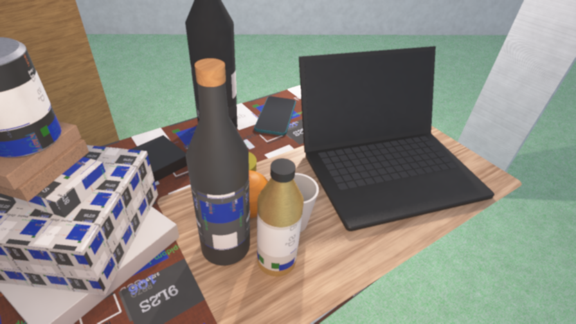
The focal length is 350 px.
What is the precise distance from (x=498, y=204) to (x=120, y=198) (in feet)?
6.396

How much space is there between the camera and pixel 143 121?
2235mm

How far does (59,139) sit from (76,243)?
128mm

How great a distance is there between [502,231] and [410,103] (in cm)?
131.7

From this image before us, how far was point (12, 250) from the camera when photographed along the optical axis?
1.280 ft

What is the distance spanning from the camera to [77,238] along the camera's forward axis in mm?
392

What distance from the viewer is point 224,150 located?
0.394 meters

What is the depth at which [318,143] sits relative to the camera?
2.372 ft

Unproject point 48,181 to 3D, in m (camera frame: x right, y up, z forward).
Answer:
(-0.283, -0.023, 0.411)

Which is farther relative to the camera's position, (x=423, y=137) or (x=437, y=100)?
(x=437, y=100)

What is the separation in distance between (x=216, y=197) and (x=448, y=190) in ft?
1.494

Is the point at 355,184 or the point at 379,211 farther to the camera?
the point at 355,184

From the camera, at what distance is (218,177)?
403 millimetres

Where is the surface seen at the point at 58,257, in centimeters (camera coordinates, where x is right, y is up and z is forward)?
(-25.9, -10.8, 39.1)

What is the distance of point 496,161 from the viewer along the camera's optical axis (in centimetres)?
178.3

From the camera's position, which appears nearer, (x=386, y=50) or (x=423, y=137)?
(x=386, y=50)

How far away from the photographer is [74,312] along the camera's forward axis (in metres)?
0.434
